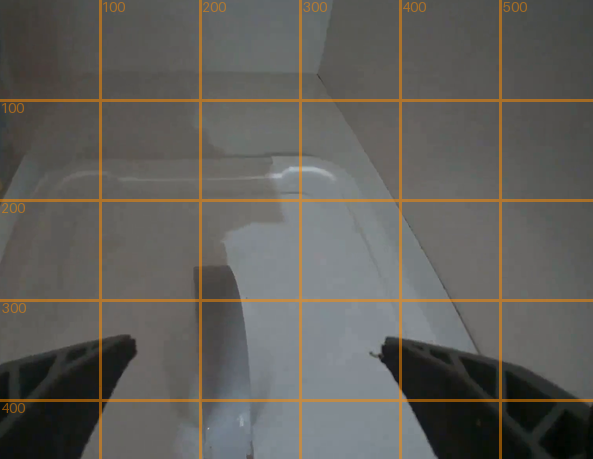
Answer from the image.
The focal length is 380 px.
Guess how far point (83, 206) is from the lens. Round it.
30 centimeters
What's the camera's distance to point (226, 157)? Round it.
39 centimeters
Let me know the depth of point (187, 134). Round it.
41 centimeters
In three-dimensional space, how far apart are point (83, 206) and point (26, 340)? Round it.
13 centimeters
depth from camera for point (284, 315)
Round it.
27 centimeters
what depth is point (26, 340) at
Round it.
22 centimeters
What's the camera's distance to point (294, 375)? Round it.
24 centimeters
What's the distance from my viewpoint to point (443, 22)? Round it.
30 centimeters
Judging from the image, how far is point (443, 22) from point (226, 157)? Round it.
23 centimeters
